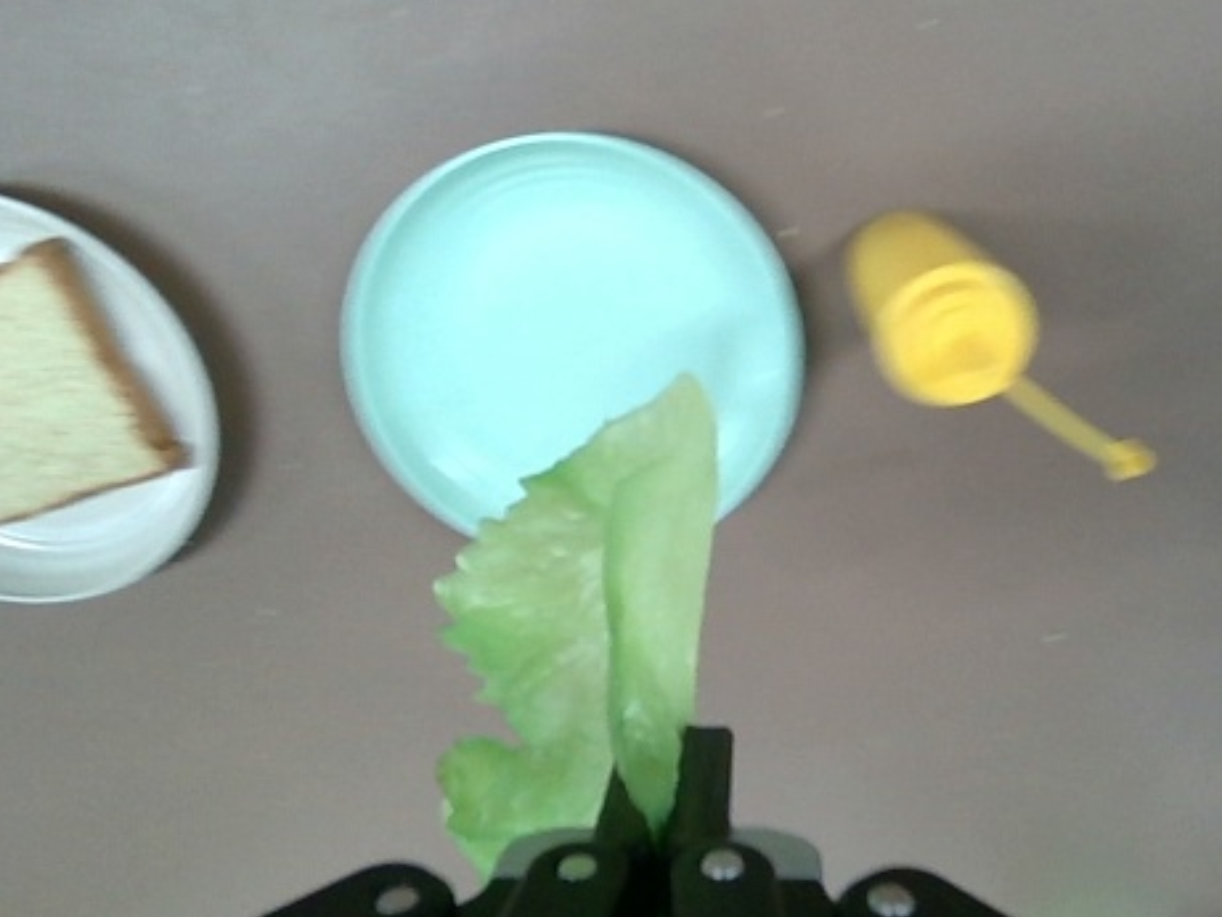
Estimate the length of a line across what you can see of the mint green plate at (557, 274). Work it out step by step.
Real size ≈ 20.1 cm
Edges: (344, 344), (796, 311)
Apparent size = √((796 - 344)² + (344 - 311)²) = 453 px
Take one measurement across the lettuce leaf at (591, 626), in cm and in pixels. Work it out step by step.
Real size ≈ 3.9 cm
Edges: (449, 626), (698, 626)
Apparent size = 698 - 449 = 249 px
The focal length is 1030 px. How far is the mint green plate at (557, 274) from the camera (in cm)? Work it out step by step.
Depth = focal length × real size / apparent size = 1030 × 20.1 / 453 = 45.7 cm
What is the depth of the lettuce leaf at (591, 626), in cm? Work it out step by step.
Depth = focal length × real size / apparent size = 1030 × 3.9 / 249 = 16.1 cm
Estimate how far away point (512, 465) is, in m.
0.493
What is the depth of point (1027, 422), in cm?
49.6
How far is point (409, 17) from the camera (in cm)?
43.1
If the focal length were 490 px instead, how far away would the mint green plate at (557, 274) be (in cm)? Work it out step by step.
Depth = focal length × real size / apparent size = 490 × 20.1 / 453 = 21.7 cm
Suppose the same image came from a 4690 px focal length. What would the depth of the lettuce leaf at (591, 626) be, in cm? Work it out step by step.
Depth = focal length × real size / apparent size = 4690 × 3.9 / 249 = 73.5 cm
